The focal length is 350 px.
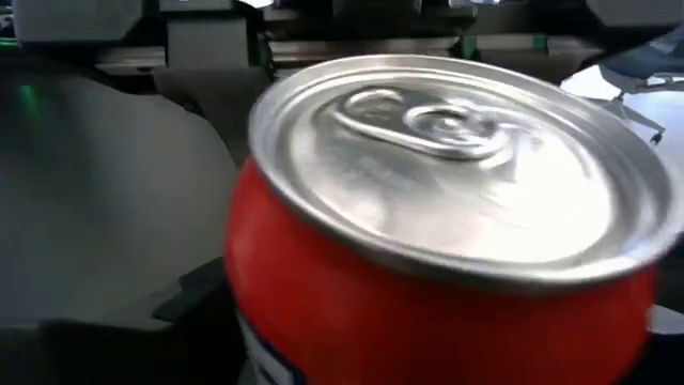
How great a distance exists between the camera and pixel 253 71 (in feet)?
0.315

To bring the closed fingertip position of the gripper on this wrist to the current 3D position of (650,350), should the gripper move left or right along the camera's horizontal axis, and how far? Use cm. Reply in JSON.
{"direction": "right", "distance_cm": 3.9}

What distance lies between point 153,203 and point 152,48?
0.450 ft

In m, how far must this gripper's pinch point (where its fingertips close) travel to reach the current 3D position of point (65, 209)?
0.191

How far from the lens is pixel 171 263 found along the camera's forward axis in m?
0.176

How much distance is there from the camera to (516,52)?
10.8 cm

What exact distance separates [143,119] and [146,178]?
3.16 inches

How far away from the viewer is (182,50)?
3.64 inches

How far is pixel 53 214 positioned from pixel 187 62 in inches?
6.37

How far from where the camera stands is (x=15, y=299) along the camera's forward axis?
151 millimetres

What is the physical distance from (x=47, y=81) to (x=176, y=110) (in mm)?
128

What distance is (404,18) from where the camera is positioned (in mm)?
101

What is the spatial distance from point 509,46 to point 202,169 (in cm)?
19.9

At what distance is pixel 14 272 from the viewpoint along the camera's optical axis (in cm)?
16.1

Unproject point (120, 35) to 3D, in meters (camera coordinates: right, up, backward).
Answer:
(-0.057, 0.040, -0.086)

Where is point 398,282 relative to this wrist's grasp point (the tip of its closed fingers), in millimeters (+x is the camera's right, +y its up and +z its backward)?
(-2, 6, 59)

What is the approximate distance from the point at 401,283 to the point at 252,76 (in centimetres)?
7.4

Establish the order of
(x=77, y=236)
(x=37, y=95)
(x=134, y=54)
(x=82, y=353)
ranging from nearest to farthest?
(x=82, y=353)
(x=134, y=54)
(x=77, y=236)
(x=37, y=95)

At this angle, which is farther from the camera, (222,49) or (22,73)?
(22,73)

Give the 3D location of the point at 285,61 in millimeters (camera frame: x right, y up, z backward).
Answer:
(-18, 40, -103)

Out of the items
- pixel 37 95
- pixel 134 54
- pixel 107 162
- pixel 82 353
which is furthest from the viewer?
pixel 37 95

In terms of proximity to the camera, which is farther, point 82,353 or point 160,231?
point 160,231

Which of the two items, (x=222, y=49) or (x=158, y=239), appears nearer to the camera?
(x=222, y=49)

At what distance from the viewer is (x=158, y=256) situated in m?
0.178

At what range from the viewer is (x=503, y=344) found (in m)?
0.049

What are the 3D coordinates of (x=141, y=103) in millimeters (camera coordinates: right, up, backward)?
(-175, 79, -295)

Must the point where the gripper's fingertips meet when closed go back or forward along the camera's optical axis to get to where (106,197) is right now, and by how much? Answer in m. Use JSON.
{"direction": "forward", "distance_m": 0.096}
